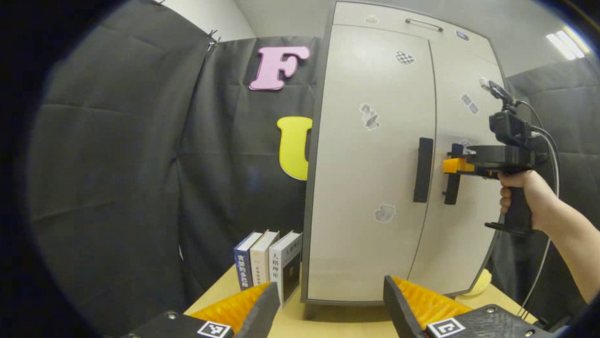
Give me the depth of the spot at (229, 52). Tell me briefly.
The depth is 94.6 cm.
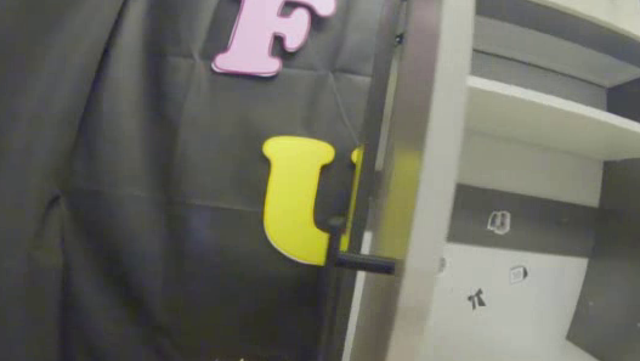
Give me the depth of the spot at (576, 175). Tell me briefly.
The depth is 35.0 cm.
